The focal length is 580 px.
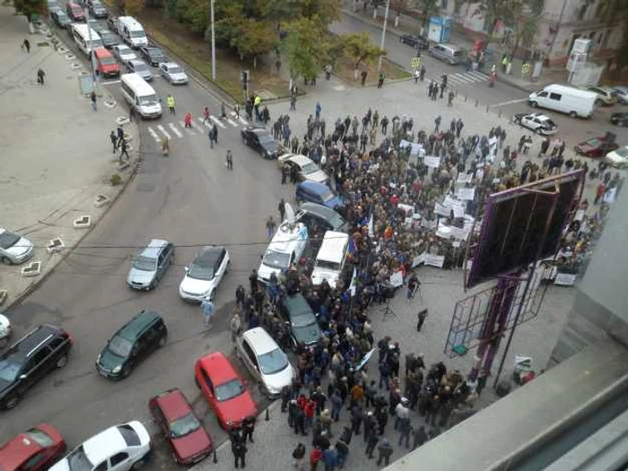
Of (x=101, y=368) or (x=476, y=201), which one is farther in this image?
(x=476, y=201)

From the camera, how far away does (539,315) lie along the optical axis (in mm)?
21172

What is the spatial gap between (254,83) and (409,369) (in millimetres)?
28400

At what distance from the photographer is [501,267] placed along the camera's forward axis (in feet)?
46.8

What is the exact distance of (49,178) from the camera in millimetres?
28203

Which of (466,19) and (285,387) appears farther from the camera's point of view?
(466,19)

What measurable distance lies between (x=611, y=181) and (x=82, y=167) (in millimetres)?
26011

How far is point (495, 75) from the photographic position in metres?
43.7

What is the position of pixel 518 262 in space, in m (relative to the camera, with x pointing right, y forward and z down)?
(5.18, 14.55, 0.68)

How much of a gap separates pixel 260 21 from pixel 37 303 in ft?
94.5

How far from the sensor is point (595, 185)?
30.1m

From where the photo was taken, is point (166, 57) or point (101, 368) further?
point (166, 57)

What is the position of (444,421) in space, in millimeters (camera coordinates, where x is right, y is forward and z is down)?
(3747, 16516, 5331)

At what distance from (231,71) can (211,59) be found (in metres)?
3.13

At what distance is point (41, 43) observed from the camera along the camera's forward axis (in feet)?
147

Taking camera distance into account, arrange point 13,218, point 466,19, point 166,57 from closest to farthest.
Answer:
point 13,218, point 166,57, point 466,19

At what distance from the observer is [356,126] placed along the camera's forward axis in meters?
32.7

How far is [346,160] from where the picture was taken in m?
28.7

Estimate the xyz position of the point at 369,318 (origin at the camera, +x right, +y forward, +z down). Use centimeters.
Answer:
(197, 2053, 298)

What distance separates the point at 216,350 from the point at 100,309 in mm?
4747

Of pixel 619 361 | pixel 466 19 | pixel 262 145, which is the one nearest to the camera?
pixel 619 361

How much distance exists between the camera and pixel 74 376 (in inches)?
706

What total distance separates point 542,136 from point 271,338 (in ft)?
81.2
